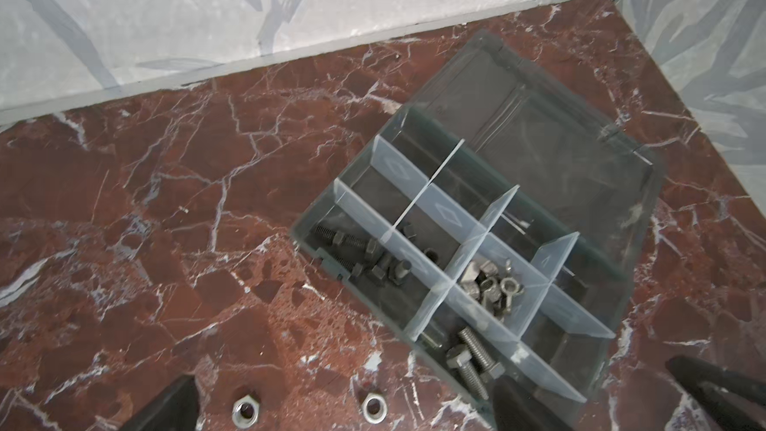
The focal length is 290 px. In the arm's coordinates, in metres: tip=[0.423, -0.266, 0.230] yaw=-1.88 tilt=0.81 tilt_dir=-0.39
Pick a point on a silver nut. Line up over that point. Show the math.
Silver nut: pixel (244, 409)
Where the gripper would land: (328, 359)
Gap right in the image ≈ -0.078 m
Gap up in the image ≈ -0.041 m
Image right, in the arm's axes = (cos(yaw), sin(yaw)) = (cos(-1.88), sin(-1.88)) = (-0.304, -0.953)
Image up, in the arm's axes = (-sin(yaw), cos(yaw)) = (0.953, -0.304)
Move = gap right × image right + gap up × image up = -0.078 × (-0.304, -0.953) + (-0.041) × (0.953, -0.304) = (-0.015, 0.087) m
Target = tip + move = (0.423, -0.266) + (-0.015, 0.087) = (0.408, -0.179) m
Length of the move = √((-0.015)² + 0.087²) = 0.088 m
Lined up to begin with (within 0.02 m)? 0.088 ≥ 0.02, so no
